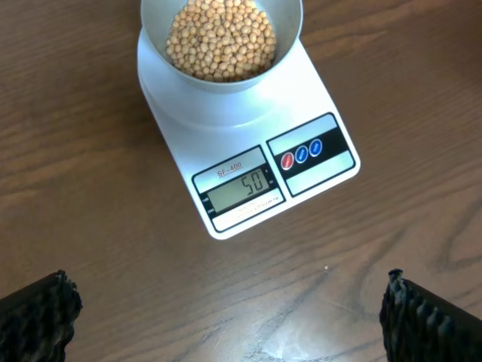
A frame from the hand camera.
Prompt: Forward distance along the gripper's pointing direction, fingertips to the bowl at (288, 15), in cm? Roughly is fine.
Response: 22 centimetres

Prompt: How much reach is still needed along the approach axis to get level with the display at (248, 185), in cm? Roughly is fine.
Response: 18 centimetres

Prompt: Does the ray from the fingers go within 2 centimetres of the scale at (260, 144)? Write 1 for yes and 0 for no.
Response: 0

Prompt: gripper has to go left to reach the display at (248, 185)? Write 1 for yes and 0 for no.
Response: 0

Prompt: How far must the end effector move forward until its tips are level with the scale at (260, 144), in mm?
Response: 203 millimetres

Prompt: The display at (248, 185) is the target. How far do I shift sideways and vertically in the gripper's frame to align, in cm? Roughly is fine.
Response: right: 1 centimetre / down: 6 centimetres

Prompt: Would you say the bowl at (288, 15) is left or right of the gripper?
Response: right

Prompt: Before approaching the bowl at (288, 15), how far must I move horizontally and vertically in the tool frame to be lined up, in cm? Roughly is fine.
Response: right: 4 centimetres and up: 8 centimetres

